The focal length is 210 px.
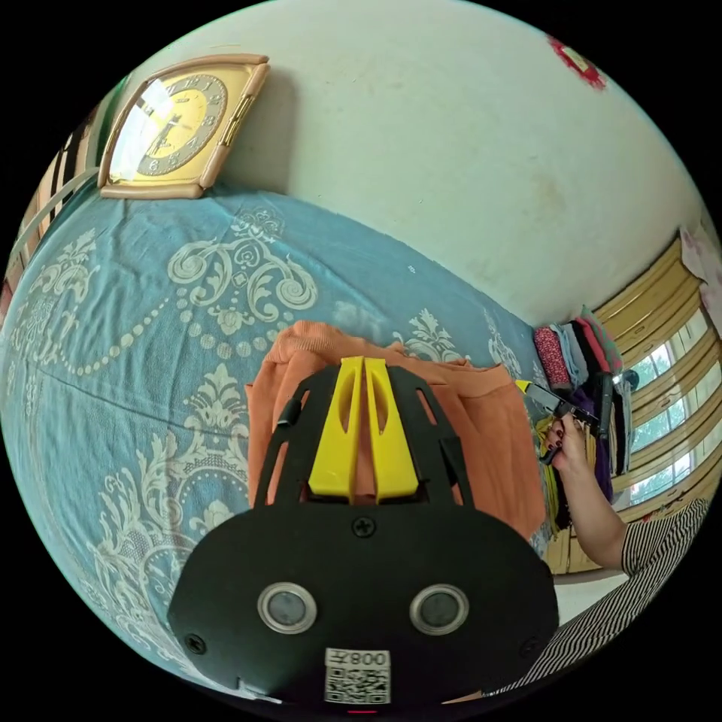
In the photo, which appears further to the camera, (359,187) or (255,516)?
(359,187)

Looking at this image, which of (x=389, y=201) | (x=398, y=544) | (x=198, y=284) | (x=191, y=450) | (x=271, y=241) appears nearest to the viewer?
(x=398, y=544)

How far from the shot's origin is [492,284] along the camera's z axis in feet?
3.242

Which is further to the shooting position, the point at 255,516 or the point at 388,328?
the point at 388,328

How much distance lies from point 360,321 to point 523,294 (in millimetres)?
1232

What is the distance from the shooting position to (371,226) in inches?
26.39

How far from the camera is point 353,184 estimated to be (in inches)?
20.94

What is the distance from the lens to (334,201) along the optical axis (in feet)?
1.894

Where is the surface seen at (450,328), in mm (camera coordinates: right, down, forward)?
(271, -124, 625)

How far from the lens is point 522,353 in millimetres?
973

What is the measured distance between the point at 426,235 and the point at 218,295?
0.773 meters

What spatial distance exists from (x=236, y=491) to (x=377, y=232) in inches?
31.87

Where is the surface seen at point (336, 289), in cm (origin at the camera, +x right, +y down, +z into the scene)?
(-6.1, -17.3, 44.5)

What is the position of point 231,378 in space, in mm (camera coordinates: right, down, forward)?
(-191, 16, 268)

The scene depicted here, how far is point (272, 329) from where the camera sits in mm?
334

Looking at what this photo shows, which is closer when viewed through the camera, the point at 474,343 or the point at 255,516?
the point at 255,516

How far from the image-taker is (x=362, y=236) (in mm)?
600

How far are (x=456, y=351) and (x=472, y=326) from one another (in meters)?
0.218

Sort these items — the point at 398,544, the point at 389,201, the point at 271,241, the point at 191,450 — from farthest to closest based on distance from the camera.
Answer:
the point at 389,201 > the point at 271,241 > the point at 191,450 > the point at 398,544

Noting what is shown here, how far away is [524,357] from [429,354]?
853 millimetres

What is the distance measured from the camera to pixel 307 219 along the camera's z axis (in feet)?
1.666

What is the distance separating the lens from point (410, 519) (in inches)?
1.92

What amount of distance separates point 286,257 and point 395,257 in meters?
0.377
